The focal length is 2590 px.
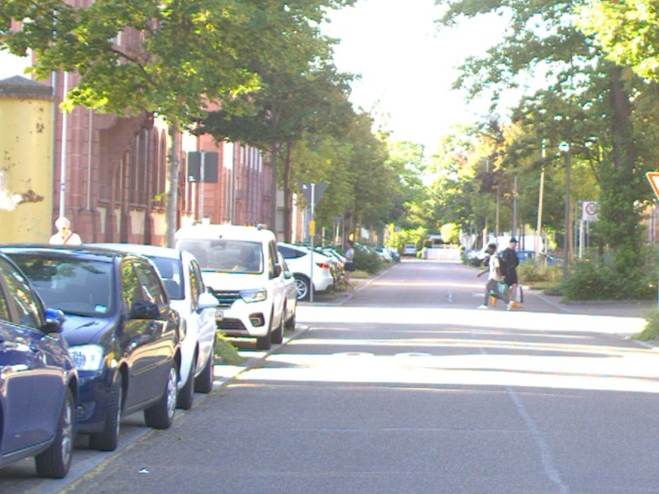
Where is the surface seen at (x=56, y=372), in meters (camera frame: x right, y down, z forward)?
(-1.60, 0.73, 15.21)

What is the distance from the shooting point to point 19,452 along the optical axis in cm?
1428

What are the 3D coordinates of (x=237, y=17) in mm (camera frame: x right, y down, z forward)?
(-1122, -2791, 31779)

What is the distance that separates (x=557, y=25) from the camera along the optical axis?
79590 mm

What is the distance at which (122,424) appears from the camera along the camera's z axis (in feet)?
60.7

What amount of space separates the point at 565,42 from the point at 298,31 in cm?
4396

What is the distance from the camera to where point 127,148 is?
3017 inches

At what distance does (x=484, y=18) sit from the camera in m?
78.2

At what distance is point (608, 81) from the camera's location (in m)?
74.9

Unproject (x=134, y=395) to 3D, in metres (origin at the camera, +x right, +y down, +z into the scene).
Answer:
(-1.40, 1.06, 18.65)

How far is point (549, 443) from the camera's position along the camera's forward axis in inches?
802

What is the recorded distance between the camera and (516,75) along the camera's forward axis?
258 ft

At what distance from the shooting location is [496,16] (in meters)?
79.6
